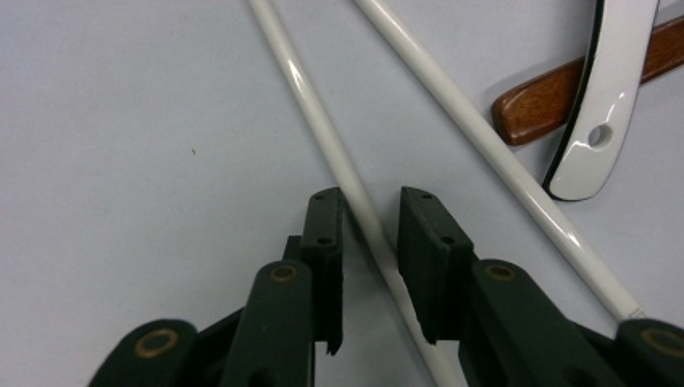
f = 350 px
Find the distance between the white chopstick @ (323,137) and the camera. [centimeters]
~10.6 cm.
What's the camera's distance to the spot at pixel (578,300) (centimeters)?
~11.4 cm.
So how far away from us is the spot at pixel (279,79) in this picture (centimeters)?
~10.4 cm.
Guess how far the spot at pixel (78,128) is from the lens. [centimeters]
~10.6 cm.
From where this photo was taken, how far away is the spot at pixel (350,315) (centimeters)?
~11.5 cm.
What's the depth to the spot at pixel (629,228) (centimeters)?
~11.1 cm.
How far does the spot at pixel (625,315) lie from the point of view of this shot (centimeters)?
~11.3 cm.
How far is it from the spot at pixel (279,79) over to the white chopstick @ (323,137) (centimeters)?
~2.2 cm.
